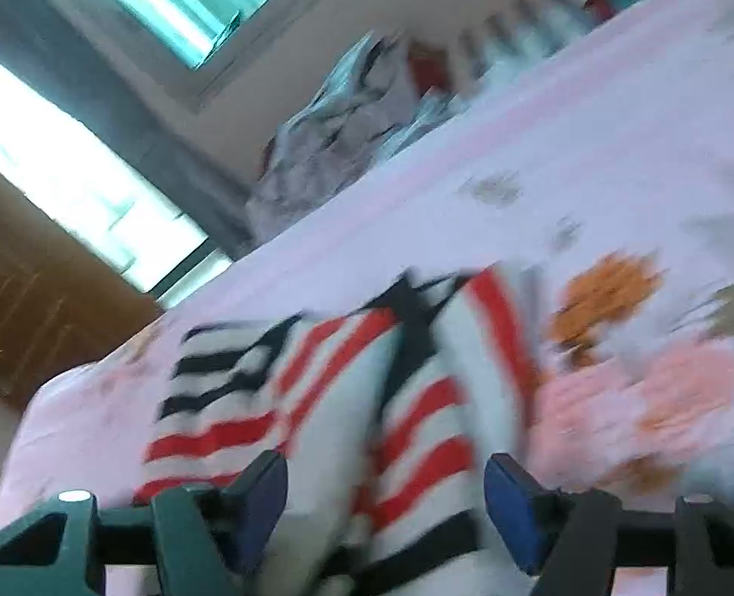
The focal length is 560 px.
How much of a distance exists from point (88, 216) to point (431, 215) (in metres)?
4.309

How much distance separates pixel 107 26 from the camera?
1.744 metres

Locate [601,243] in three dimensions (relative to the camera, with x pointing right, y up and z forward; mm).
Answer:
(124, 30, 280)

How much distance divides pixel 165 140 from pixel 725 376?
6.777ft

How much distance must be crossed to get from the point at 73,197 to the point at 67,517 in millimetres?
4550

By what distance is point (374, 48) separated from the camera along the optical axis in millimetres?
1409

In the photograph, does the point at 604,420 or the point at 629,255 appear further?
the point at 629,255

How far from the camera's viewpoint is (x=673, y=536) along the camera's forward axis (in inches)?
2.86

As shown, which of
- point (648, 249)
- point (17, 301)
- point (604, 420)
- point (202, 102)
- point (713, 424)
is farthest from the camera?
point (17, 301)

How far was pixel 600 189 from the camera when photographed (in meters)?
0.305

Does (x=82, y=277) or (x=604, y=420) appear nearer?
(x=604, y=420)

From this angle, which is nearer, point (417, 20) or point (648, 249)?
point (648, 249)

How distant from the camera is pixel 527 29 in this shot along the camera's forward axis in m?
1.314

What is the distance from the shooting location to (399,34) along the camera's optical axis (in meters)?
1.443

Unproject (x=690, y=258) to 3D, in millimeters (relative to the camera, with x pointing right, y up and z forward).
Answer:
(150, 20, 232)

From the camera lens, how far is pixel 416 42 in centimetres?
161.9

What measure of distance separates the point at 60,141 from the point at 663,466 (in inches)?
170.08

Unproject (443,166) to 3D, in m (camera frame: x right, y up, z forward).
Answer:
(0.062, 0.109, 0.453)

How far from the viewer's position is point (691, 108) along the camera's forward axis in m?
0.286

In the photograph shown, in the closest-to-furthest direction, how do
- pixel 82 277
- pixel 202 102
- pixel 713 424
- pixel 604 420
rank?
pixel 713 424
pixel 604 420
pixel 202 102
pixel 82 277

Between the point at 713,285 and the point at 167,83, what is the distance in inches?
80.86

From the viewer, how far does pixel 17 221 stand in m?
2.357

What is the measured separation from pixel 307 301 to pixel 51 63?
1.820 m
